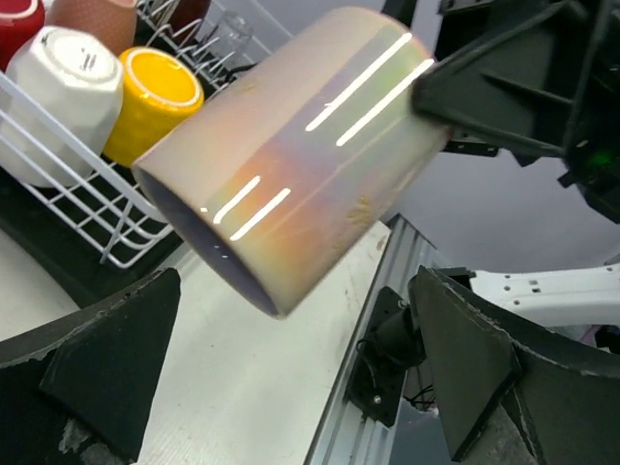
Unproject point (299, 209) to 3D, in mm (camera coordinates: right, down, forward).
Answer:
(-4, -8, 149)

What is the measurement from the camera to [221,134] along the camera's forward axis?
0.151 meters

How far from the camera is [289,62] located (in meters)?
0.167

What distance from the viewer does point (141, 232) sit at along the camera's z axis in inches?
12.62

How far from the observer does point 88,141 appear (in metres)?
0.331

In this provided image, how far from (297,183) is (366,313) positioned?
1.537 ft

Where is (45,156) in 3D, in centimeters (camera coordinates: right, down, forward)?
(-20.4, -5.8, 33.0)

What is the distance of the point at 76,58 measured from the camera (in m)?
0.305

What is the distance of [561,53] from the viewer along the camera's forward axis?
18.8cm

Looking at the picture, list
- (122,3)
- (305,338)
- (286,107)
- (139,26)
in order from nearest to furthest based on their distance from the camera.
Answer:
(286,107), (122,3), (305,338), (139,26)

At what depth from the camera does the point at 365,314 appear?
0.589m

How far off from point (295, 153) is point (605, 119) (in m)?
0.250

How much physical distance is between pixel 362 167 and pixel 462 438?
3.75 inches

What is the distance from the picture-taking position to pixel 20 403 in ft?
0.241

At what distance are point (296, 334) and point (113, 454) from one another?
40.3 cm

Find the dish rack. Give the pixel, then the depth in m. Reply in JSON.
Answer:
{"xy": [59, 205], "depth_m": 0.369}

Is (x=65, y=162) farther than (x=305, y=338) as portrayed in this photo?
No

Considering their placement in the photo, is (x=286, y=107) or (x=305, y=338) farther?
(x=305, y=338)
